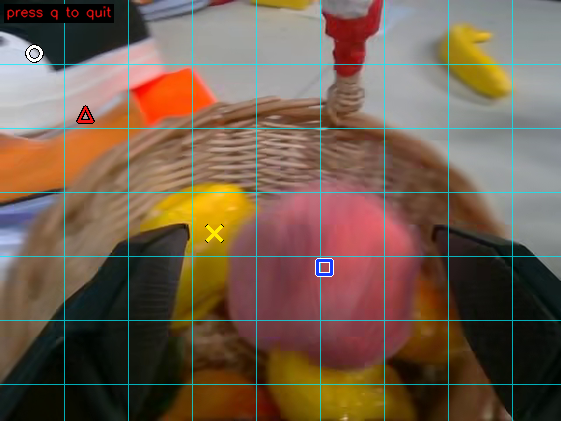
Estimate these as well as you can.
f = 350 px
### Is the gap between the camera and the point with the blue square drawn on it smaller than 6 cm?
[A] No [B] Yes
[A]

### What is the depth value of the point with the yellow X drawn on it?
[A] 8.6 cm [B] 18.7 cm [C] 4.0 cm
[B]

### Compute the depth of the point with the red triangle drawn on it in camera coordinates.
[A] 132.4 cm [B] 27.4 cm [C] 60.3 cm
[B]

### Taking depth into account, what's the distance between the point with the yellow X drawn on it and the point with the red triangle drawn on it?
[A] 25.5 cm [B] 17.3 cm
[B]

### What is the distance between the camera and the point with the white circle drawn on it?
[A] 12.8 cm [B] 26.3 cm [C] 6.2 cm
[B]

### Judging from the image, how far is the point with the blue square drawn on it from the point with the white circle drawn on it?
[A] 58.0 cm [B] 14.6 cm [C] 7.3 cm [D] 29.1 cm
[D]

